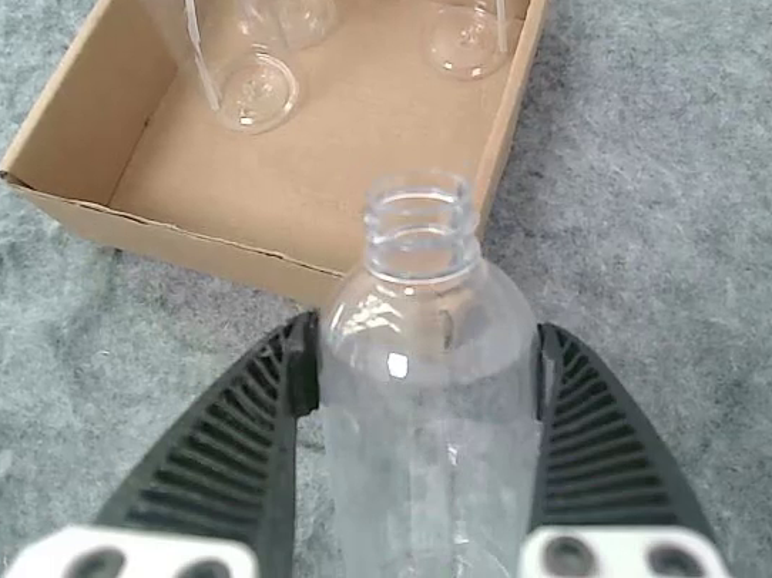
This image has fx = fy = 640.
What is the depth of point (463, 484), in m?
0.136
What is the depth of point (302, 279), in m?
0.211
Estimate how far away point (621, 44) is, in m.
0.289
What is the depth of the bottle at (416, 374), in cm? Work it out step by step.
True size ≈ 4.5 cm
Opposite edges: (319, 377), (536, 372)
Size in the image = √((536 - 319)² + (377 - 372)²) = 217 px
Depth = focal length · true size / size in the image = 640 · 4.5 / 217 = 13.3 cm
